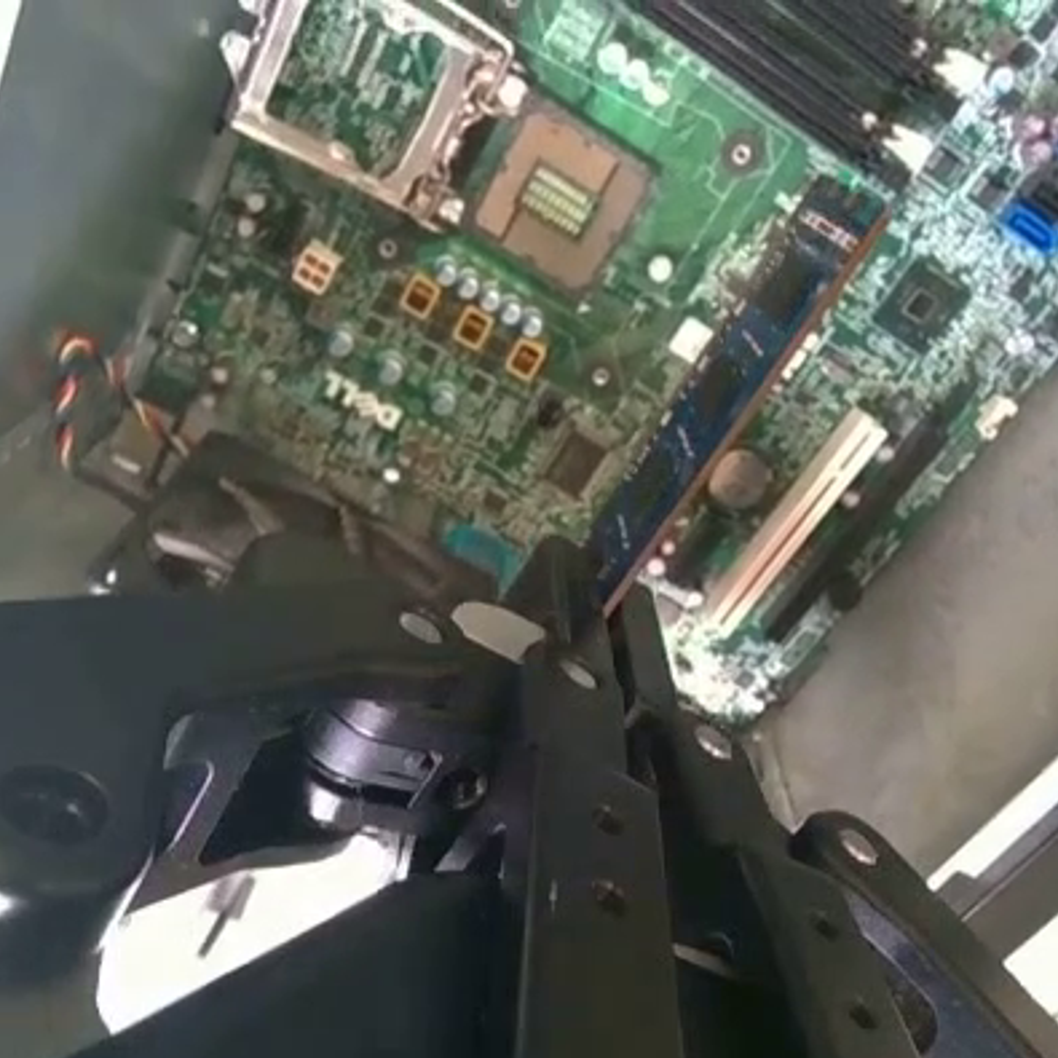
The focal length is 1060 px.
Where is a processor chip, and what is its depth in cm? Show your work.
Pixel: (558, 207)
Edge pixels: (525, 258), (599, 131)
Apparent span = √((599 - 525)² + (258 - 131)²) = 147 px
Physical span ≈ 4.0 cm
Depth = focal length · physical span / apparent span = 1060 · 4.0 / 147 = 28.8 cm
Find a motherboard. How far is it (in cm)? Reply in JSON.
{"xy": [684, 287], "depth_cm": 31.9}
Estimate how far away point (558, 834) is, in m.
0.087
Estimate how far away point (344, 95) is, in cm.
29.3
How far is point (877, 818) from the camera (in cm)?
31.3
